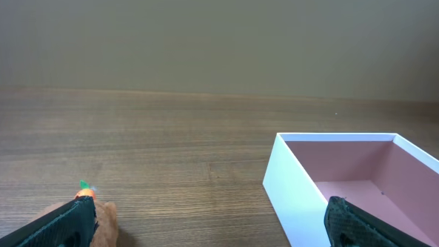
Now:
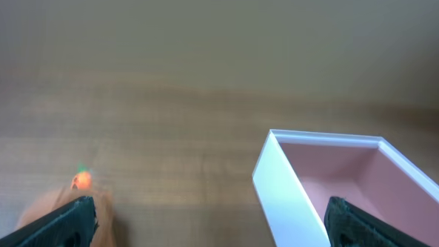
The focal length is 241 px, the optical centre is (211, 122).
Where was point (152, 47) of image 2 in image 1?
[153, 58]
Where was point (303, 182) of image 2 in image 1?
[318, 184]
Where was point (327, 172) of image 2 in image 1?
[341, 172]
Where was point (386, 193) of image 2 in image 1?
[408, 191]
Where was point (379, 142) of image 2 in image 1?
[393, 138]
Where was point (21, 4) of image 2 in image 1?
[25, 25]
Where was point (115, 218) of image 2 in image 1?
[121, 230]
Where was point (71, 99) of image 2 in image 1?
[75, 114]
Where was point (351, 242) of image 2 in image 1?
on the gripper
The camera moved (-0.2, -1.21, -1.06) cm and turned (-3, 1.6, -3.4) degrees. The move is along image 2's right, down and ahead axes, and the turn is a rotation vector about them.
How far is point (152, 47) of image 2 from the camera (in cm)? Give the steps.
In image 1: (153, 58)
Lens distortion: small
With the camera's turn undone = (153, 58) rotated by (3, -1.6, 3.4) degrees = (149, 40)
Disparity in y = 40 - 47 = -7 px, too small to triangulate
Depth: about 57.3 cm
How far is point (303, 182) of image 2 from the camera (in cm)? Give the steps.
In image 1: (318, 184)
Lens distortion: small
With the camera's turn undone = (318, 184) rotated by (3, -1.6, 3.4) degrees = (305, 176)
Disparity in y = 176 - 182 = -6 px, too small to triangulate
Depth: about 38.6 cm
